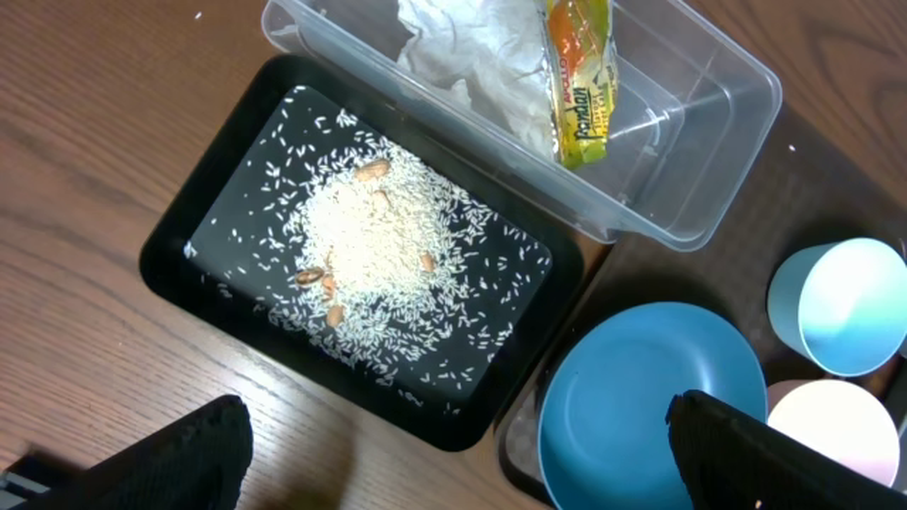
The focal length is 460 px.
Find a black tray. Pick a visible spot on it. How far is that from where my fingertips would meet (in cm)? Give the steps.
Where the fingertips would meet: pixel (452, 418), depth ≈ 9.5 cm
Black tray: pixel (190, 285), depth ≈ 33.8 cm
Forward = object depth - fingertip depth = 33.8 - 9.5 = 24.3 cm
Right of the fingertips ≈ -19.7 cm
Down from the fingertips ≈ -1.2 cm
Total distance = √(forward² + right² + down²) = √(24.3² + (-19.7)² + (-1.2)²) = 31.3 cm
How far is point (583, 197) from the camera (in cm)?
32.0
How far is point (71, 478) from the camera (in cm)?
33.3
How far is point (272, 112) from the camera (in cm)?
33.8
